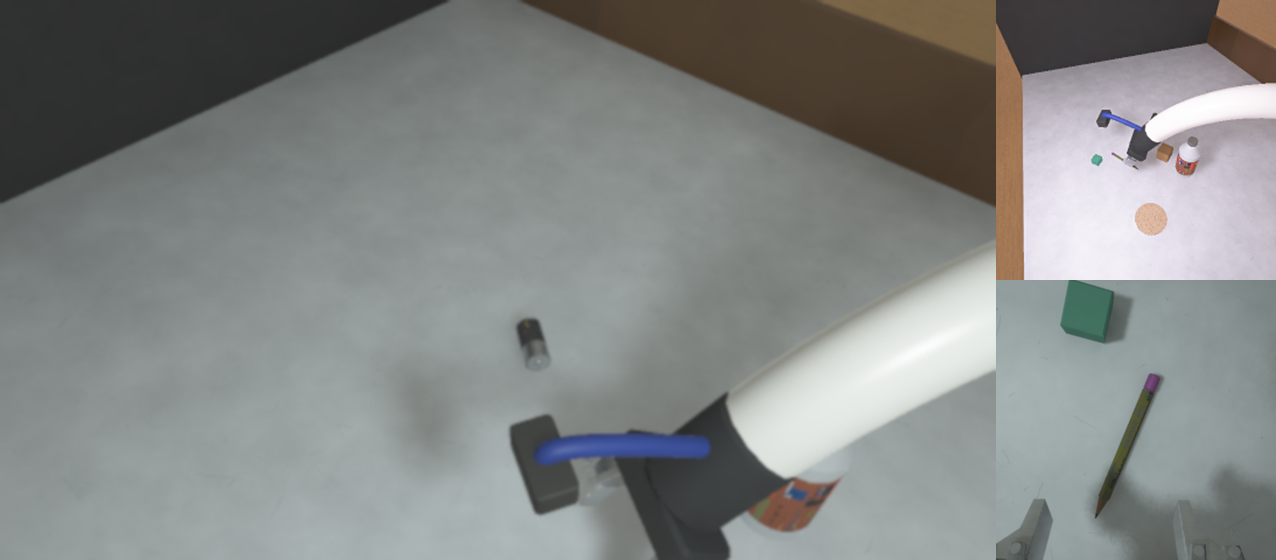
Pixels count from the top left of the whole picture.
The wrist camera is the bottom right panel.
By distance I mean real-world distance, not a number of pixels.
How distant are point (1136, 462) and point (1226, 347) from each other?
0.114 m

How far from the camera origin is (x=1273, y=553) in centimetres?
23.0

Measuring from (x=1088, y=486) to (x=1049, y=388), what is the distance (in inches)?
3.30

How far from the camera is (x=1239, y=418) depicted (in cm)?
21.1

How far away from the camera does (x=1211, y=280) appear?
196 millimetres

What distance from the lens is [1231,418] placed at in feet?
0.689

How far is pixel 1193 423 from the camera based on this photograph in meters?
0.207

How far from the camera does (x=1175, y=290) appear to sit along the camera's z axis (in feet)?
0.636

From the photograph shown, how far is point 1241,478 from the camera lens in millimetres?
217

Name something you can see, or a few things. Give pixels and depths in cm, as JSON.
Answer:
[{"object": "block", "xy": [1087, 310], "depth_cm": 16.3}, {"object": "pencil", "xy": [1128, 440], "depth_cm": 19.3}]

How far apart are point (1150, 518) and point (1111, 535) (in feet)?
0.122

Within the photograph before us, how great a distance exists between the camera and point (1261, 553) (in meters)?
0.228

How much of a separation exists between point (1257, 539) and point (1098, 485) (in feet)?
0.495

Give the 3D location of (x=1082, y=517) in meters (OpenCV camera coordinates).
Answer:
(-0.045, 0.081, 0.205)

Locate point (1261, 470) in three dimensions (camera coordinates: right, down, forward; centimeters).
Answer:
(10.7, 4.3, 21.9)
